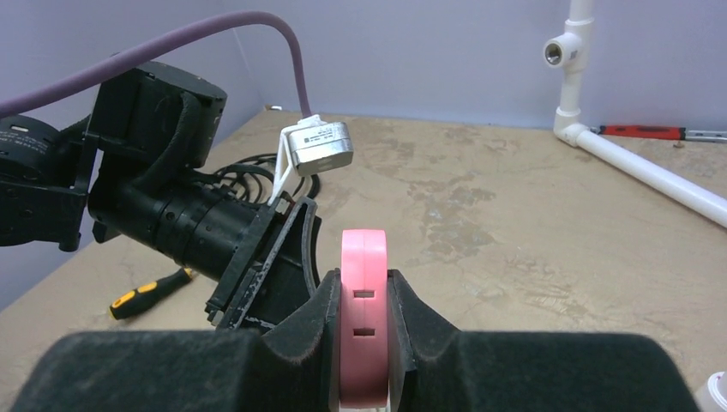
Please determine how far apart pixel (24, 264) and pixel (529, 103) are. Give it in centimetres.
around 85.3 centimeters

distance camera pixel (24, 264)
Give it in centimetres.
around 56.9 centimeters

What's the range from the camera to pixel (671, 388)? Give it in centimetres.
around 3.1 centimeters

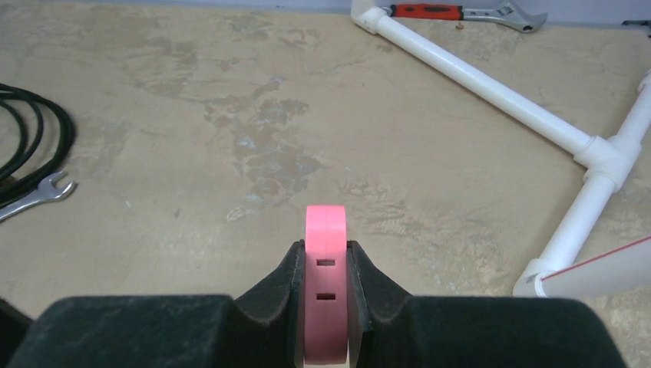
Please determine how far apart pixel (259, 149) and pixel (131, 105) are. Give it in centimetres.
around 17.3 centimeters

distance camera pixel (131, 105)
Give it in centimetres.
around 40.3 centimeters

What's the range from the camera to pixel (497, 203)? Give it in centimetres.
around 35.8 centimeters

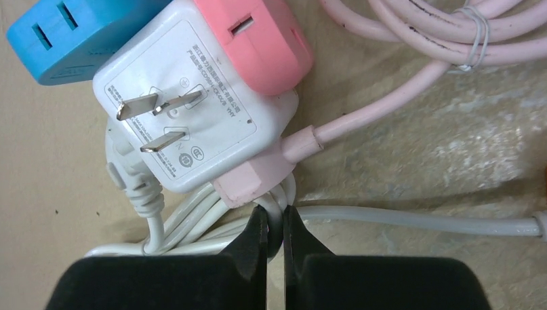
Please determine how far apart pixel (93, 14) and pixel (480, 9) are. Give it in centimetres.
around 12.3 centimeters

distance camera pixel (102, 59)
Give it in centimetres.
around 10.8 centimeters

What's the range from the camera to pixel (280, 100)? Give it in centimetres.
around 11.2 centimeters

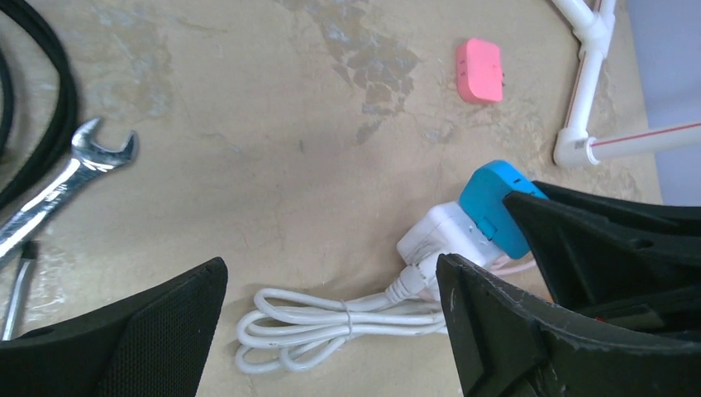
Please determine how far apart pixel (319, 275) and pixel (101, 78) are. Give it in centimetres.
around 20.5 centimeters

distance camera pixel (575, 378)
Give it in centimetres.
around 6.7 centimeters

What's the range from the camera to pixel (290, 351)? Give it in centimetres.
around 26.8 centimeters

